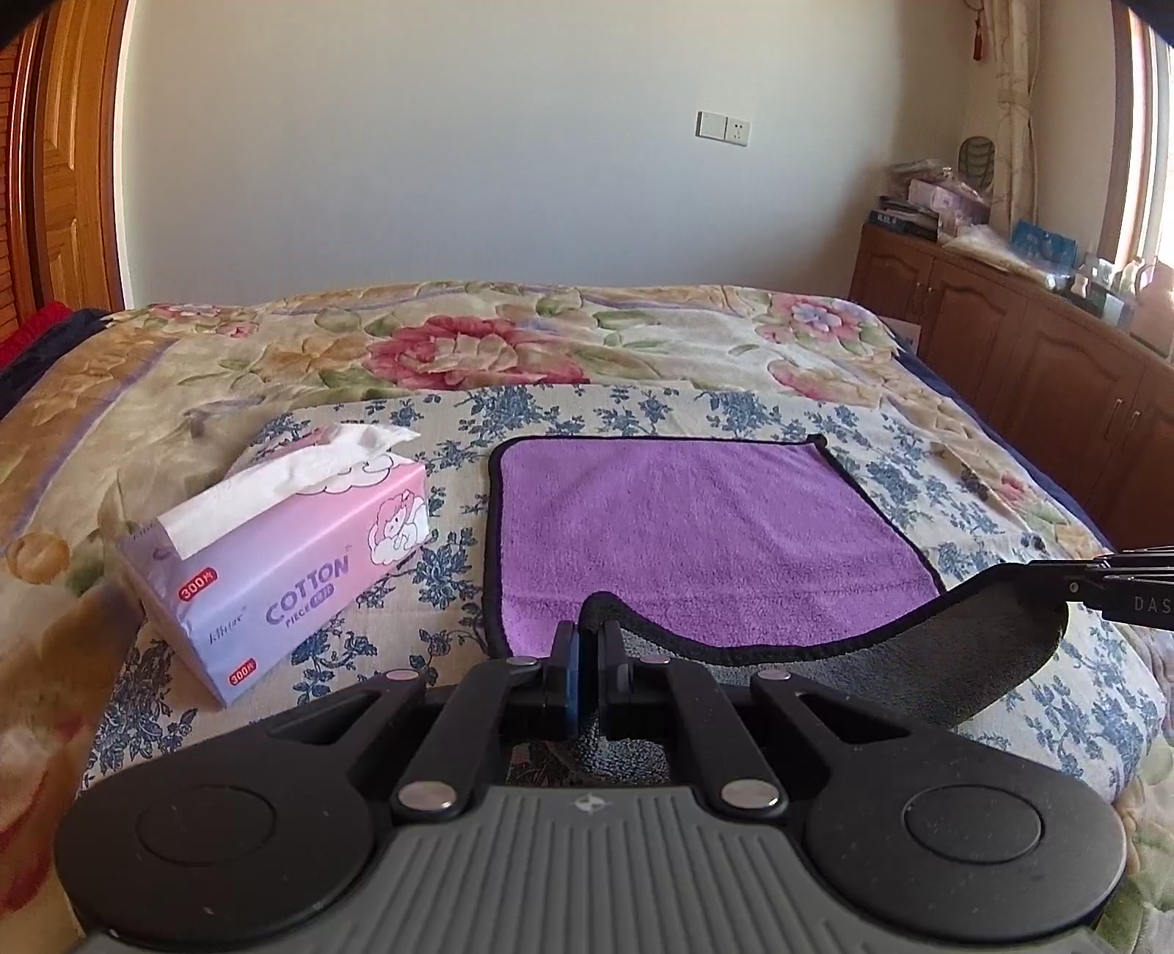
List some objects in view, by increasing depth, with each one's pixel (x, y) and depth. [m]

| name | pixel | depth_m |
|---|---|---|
| pink tissue pack | [235, 577] | 0.192 |
| blue floral cloth | [679, 423] | 0.490 |
| wooden door | [972, 323] | 1.189 |
| white wall switch | [711, 125] | 1.346 |
| white wall switch | [737, 131] | 1.365 |
| wooden door | [891, 275] | 1.498 |

